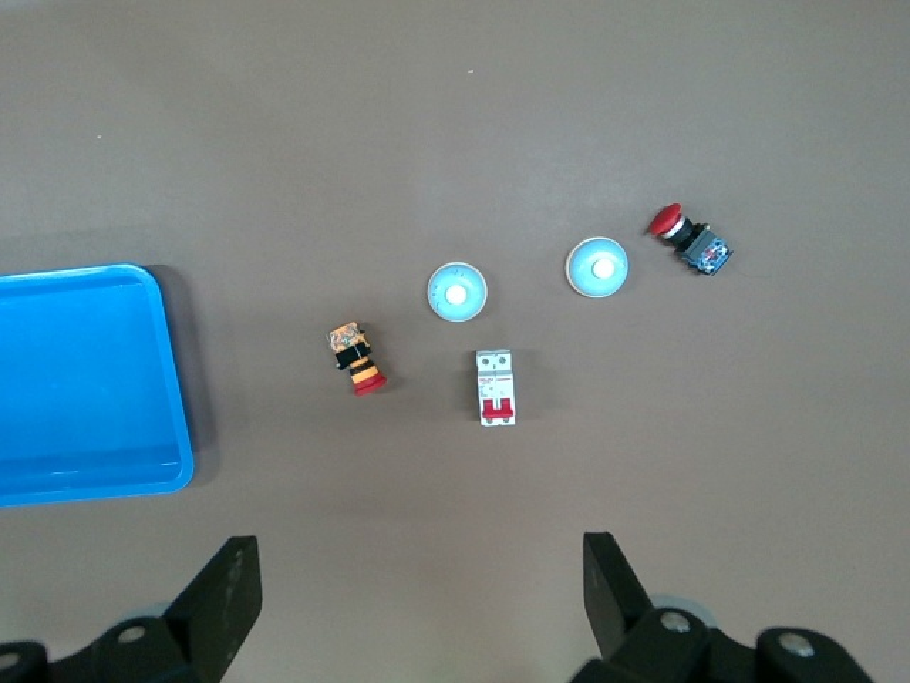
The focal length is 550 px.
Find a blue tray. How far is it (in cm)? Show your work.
Position in the image: (93, 420)
Opposite edges: (79, 269), (98, 497)
Apparent size = √((98 − 79)² + (497 − 269)²) = 229 px
Physical size ≈ 26.2 cm
Depth = focal length × physical size ÷ apparent size = 550 × 26.2 ÷ 229 = 62.9 cm
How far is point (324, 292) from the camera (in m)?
0.611
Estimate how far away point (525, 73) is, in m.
0.560
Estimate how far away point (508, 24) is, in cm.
55.2
